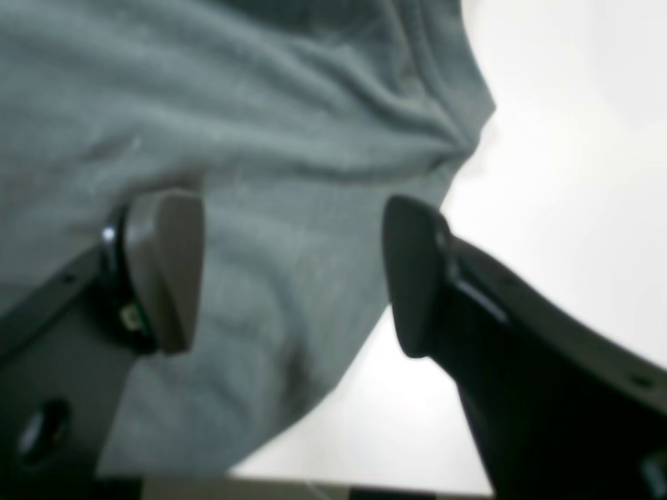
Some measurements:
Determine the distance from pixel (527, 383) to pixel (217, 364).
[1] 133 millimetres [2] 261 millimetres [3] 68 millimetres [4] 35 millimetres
1
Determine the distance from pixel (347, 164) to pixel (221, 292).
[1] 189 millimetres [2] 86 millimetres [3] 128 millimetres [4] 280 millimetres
2
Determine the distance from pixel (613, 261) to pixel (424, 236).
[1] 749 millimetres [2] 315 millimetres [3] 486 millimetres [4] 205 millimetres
4
